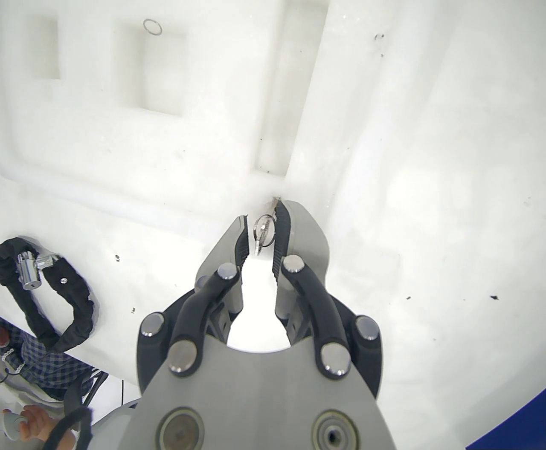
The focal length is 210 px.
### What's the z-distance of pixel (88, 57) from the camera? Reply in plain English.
I'd estimate 12.8 centimetres.

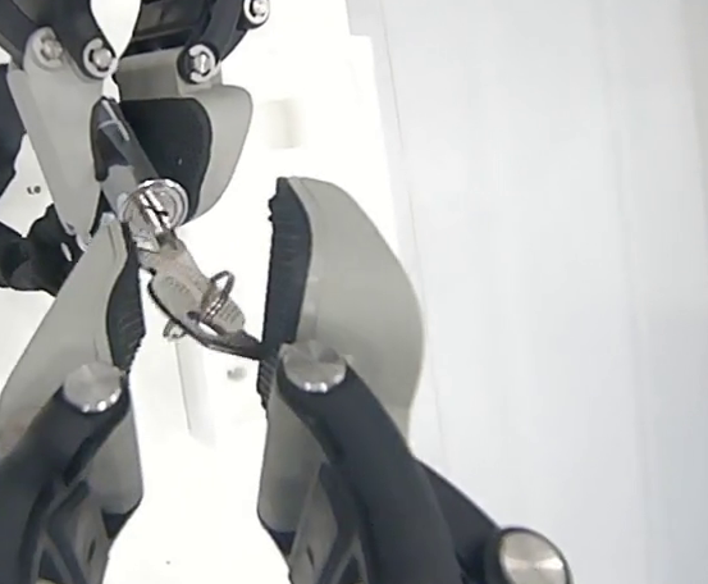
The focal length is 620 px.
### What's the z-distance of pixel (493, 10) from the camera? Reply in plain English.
I'd estimate 166.8 centimetres.

